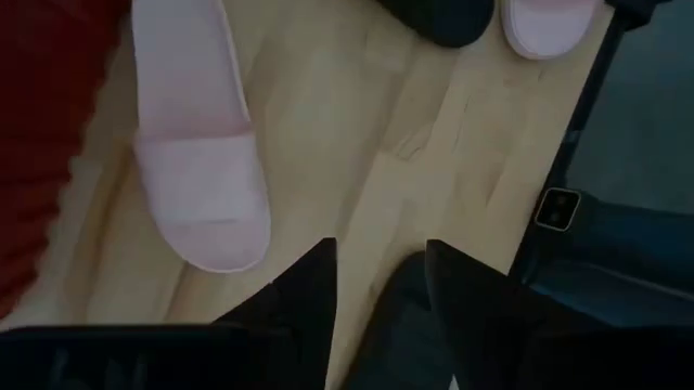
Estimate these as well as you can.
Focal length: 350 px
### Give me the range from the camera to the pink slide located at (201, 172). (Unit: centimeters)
Roughly 27.2 cm.

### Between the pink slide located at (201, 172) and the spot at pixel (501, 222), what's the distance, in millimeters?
314 mm or so.

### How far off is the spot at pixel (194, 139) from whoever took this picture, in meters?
Maybe 0.266 m.

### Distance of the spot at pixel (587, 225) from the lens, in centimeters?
Maybe 34.8 cm.

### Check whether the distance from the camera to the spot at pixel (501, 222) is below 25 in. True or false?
true

